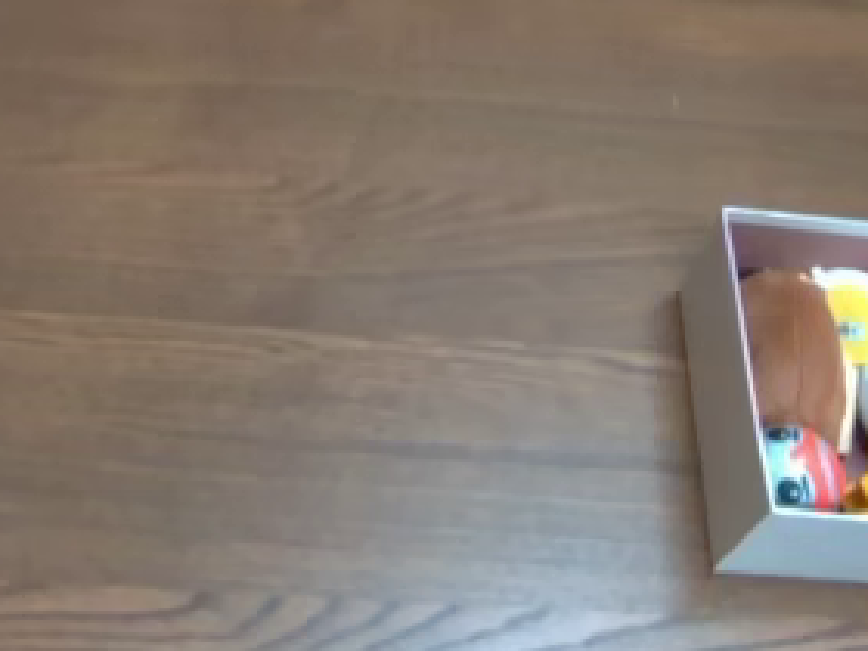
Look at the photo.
(1) What is the length of the brown plush toy at its widest or tallest, whichever is longer? Roughly is fine. Say it as you would aloud.
Solution: Ninety-three millimetres.
(2) What's the depth to the brown plush toy? Roughly is fine. Say it as you would aloud.
Solution: Five hundred sixty-one millimetres.
(3) Estimate the brown plush toy's real width, not how big it looks in the image. Roughly is fine. Say it as you would aloud.
Solution: Fifty-two millimetres.
